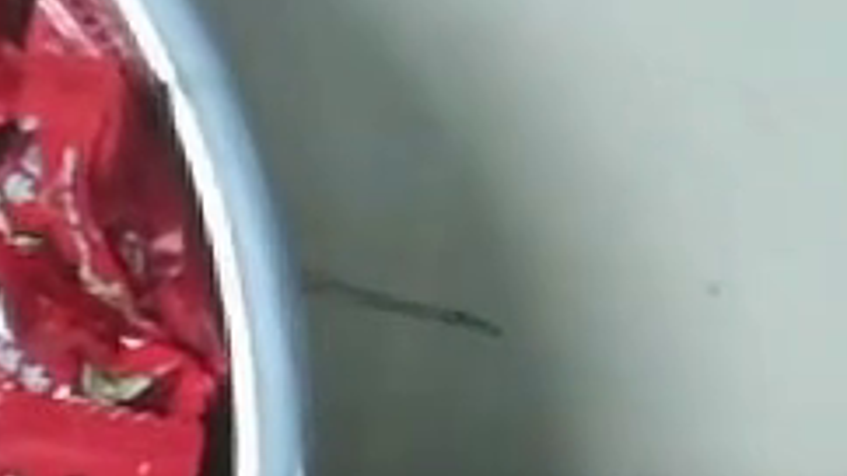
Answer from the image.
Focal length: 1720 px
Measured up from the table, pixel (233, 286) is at 3.7 centimeters.
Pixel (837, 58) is 0.0 centimeters above the table.
